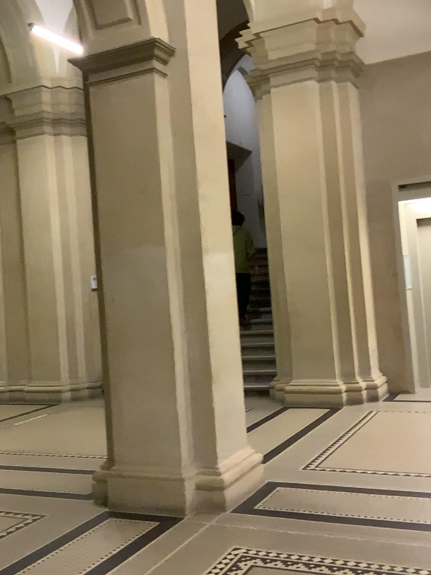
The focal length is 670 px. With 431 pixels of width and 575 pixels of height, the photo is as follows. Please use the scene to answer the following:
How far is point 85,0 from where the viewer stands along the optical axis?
4639 mm

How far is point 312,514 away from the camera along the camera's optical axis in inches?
169

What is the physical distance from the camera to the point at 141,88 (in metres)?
4.63

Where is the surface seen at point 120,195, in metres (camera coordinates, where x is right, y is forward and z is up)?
(-0.67, 4.63, 0.64)

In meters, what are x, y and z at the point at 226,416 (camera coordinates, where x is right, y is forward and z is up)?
(0.08, 4.83, -0.92)

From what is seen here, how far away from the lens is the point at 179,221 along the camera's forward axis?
4725 millimetres

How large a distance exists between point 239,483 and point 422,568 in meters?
1.71

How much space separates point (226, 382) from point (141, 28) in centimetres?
255

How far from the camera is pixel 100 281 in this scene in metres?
4.63

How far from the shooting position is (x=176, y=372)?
4626mm

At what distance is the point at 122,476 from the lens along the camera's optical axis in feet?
15.4

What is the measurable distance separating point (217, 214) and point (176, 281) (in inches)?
24.8

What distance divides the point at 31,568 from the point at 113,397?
4.20 feet

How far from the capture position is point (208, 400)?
478 cm

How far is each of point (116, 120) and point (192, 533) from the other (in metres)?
2.76

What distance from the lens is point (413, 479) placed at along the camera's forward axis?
4695mm

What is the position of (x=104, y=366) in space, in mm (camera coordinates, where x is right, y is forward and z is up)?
(-779, 4707, -548)
